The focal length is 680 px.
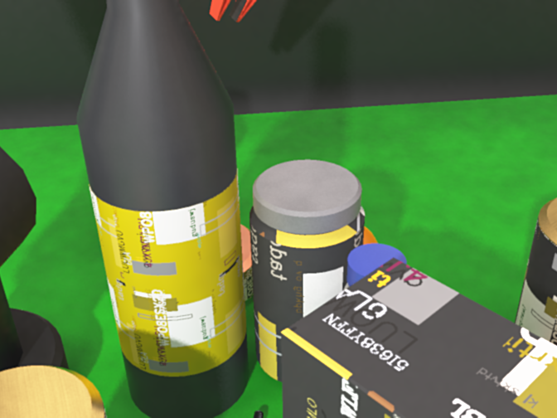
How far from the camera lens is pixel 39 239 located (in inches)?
22.61

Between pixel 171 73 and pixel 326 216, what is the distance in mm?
111

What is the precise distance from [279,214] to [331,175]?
0.153 ft

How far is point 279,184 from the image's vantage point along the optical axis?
0.383m

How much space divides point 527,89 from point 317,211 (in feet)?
1.966

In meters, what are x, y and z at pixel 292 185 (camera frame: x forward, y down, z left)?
(0.382, -0.013, -0.008)

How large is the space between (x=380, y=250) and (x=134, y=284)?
12.9 cm

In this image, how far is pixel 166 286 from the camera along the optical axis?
35.2 cm

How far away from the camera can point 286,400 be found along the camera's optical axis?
25.0 cm

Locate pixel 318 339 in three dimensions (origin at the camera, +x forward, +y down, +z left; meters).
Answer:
(0.230, 0.044, -0.014)

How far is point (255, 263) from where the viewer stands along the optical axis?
395 mm

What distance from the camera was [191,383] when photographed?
39.2 centimetres

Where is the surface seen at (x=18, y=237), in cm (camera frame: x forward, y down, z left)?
(37.9, 1.6, 14.2)

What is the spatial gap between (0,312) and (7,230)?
0.164ft

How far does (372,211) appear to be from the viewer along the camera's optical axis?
23.61 inches

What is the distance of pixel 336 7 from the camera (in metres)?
0.774

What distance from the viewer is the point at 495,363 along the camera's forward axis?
218 millimetres
